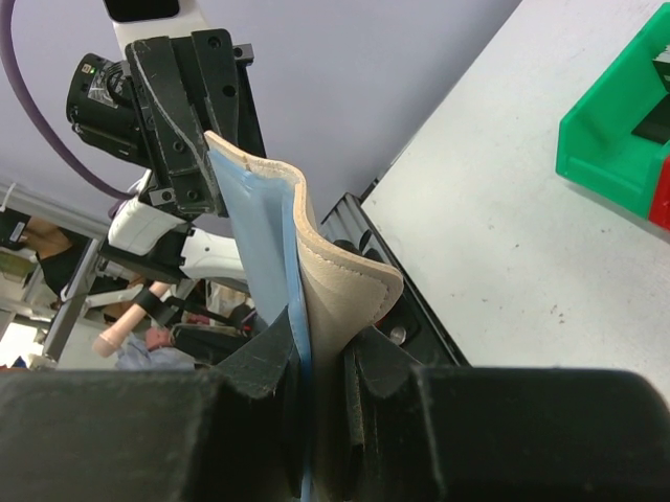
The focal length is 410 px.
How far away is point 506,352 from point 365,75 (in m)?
0.516

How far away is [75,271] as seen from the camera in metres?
0.883

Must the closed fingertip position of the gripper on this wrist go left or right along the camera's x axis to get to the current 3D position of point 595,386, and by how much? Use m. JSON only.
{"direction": "right", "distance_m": 0.024}

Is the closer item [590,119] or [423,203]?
[590,119]

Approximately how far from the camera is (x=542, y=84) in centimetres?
58.4

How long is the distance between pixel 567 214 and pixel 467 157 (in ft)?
0.679

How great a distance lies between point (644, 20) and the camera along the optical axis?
500mm

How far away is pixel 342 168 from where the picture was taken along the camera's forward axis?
83.5 centimetres

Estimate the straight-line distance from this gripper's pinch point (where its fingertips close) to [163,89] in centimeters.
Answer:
16.1

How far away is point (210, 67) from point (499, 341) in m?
0.426

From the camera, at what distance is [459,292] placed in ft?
1.843

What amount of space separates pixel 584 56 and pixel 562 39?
0.061 meters

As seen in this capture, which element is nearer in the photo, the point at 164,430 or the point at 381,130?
the point at 164,430

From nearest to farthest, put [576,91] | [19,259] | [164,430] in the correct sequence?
[164,430], [576,91], [19,259]

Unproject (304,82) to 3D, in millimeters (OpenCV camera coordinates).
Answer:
(-50, -289, 709)

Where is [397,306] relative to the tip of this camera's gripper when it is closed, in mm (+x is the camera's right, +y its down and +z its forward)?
(103, 70, 490)

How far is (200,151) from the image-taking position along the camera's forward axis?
0.689 feet

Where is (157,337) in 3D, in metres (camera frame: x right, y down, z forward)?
(-1.096, 0.549, 2.564)

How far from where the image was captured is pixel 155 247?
0.574 metres

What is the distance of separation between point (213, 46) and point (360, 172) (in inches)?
24.51

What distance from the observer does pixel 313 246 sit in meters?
0.096

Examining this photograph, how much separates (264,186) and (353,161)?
70.8 cm

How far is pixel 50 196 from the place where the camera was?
28.06 inches

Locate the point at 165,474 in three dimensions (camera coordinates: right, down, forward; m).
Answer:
(-0.013, 0.017, 0.031)

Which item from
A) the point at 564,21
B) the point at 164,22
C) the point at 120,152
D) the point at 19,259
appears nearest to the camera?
the point at 164,22

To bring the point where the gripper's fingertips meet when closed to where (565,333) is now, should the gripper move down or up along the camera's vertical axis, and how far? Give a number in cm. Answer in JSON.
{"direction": "down", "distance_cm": 7.0}

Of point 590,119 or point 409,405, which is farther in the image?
point 590,119
